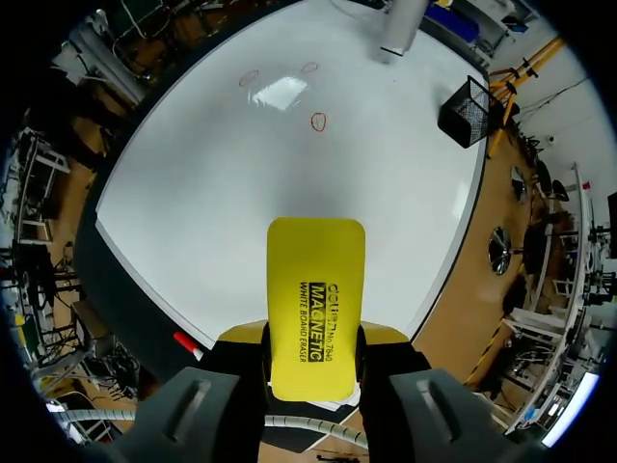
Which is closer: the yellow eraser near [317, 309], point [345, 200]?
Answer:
Comparing the yellow eraser near [317, 309] and point [345, 200], the smaller distance from the camera belongs to the yellow eraser near [317, 309].
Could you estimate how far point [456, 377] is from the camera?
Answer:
The camera sees point [456, 377] at a depth of 25.0 cm.
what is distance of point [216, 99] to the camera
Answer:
Point [216, 99] sits 24.7 cm from the camera.
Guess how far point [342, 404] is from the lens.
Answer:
Point [342, 404] sits 22.8 cm from the camera.
